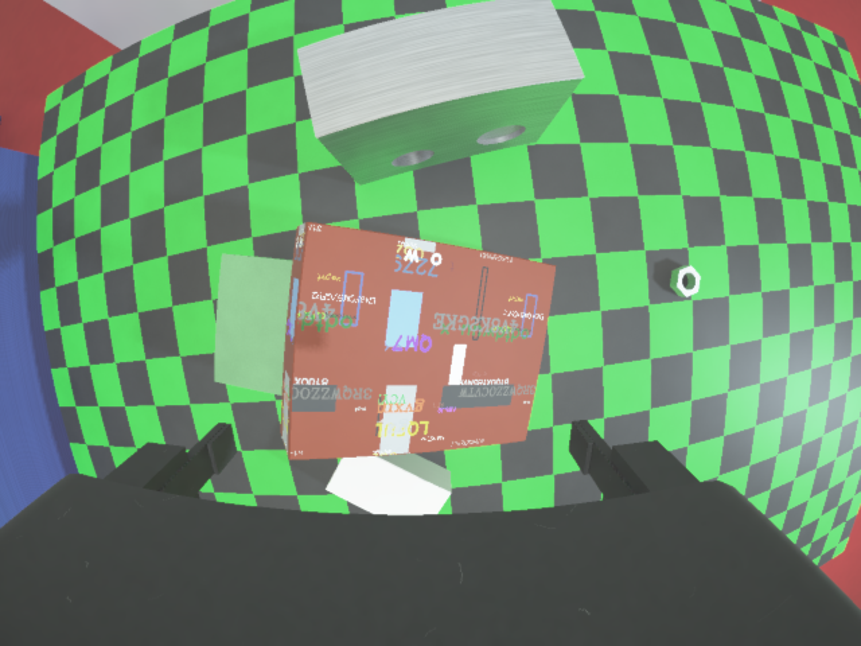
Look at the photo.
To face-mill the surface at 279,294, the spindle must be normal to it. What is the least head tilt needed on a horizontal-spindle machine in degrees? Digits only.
90
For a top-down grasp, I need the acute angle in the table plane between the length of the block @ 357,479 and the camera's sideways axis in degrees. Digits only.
29
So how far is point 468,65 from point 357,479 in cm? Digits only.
23.6
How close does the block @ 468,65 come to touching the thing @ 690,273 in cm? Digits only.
13.0
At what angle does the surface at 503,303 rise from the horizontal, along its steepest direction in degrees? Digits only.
28
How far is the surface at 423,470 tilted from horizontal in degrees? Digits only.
90
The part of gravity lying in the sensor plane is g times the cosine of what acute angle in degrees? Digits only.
83
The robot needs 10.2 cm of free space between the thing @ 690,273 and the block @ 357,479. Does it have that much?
Yes
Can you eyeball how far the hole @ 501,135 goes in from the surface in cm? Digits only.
0.3
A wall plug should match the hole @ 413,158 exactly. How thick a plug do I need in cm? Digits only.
2.5
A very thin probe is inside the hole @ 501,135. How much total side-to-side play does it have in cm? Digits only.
2.9
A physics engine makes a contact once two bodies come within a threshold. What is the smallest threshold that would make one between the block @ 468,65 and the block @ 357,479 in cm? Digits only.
15.9
